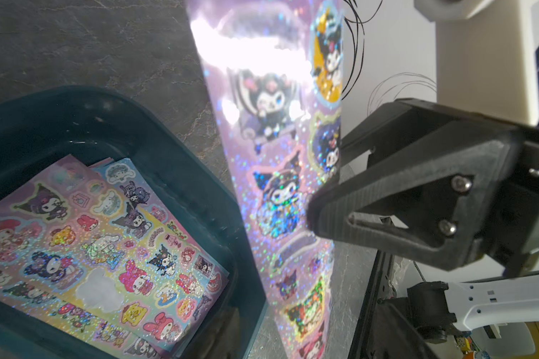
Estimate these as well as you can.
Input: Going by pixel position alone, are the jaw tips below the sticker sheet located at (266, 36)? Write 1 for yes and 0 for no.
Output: 1
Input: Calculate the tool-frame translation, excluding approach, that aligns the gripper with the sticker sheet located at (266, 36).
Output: left 1.0 centimetres and up 9.1 centimetres
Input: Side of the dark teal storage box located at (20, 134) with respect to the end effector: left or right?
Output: left
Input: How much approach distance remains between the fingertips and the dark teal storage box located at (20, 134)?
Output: approx. 11.1 centimetres
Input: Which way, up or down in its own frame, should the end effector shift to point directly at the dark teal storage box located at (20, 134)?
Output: up
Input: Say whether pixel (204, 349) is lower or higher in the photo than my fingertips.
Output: lower
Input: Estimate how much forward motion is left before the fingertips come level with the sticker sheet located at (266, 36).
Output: approx. 0.7 centimetres
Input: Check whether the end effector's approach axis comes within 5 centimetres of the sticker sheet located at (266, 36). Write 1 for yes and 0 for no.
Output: 0
